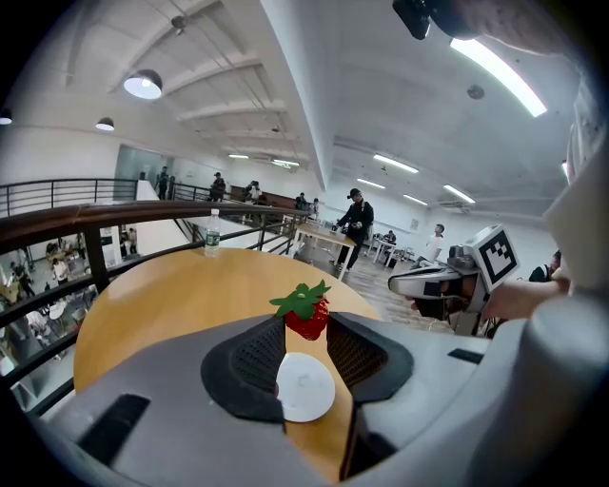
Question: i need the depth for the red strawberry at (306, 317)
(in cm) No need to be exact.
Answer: Maybe 9 centimetres.

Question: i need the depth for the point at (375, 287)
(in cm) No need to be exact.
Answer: Maybe 281 centimetres.

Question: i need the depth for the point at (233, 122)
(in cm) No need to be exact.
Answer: Maybe 370 centimetres.

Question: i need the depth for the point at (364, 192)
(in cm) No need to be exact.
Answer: Maybe 562 centimetres.

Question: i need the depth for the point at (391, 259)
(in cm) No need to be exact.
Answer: Maybe 461 centimetres.

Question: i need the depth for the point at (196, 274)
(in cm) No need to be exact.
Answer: Maybe 43 centimetres.

